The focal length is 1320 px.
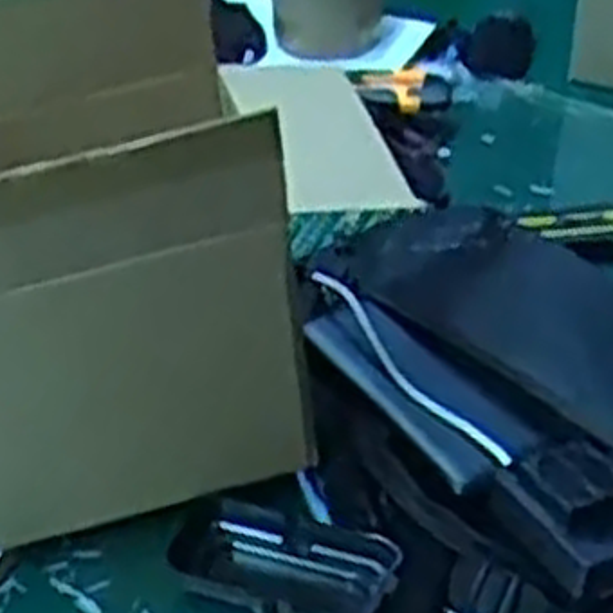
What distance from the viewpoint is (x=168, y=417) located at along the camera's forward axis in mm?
625

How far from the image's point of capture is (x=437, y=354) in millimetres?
713

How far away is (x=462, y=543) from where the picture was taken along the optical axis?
0.62 m

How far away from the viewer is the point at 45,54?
0.62 metres

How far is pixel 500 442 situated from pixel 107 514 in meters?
0.20

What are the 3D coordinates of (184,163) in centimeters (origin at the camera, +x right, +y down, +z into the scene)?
(-4.8, -5.6, 52.1)

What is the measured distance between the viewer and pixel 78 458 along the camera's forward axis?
2.067 ft

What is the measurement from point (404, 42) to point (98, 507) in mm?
474

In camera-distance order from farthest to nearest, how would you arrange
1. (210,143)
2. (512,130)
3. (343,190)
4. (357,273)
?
(512,130), (357,273), (343,190), (210,143)

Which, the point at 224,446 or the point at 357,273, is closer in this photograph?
the point at 224,446

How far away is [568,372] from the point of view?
673mm

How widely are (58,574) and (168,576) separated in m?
0.06

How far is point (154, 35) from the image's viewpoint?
61.7 cm

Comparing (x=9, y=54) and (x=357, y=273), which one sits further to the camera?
(x=357, y=273)

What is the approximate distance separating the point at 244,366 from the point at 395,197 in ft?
0.34

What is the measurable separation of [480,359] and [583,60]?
2.220ft

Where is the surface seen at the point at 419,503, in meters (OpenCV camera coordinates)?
(0.053, 0.093, 0.626)

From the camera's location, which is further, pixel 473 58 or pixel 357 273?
pixel 473 58

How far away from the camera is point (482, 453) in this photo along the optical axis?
2.173 feet

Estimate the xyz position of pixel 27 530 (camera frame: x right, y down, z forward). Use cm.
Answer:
(-13.9, 11.1, 64.7)

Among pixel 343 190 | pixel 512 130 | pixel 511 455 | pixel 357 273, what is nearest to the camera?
pixel 343 190

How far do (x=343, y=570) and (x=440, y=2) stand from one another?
83.4 cm

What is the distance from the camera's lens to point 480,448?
0.67m
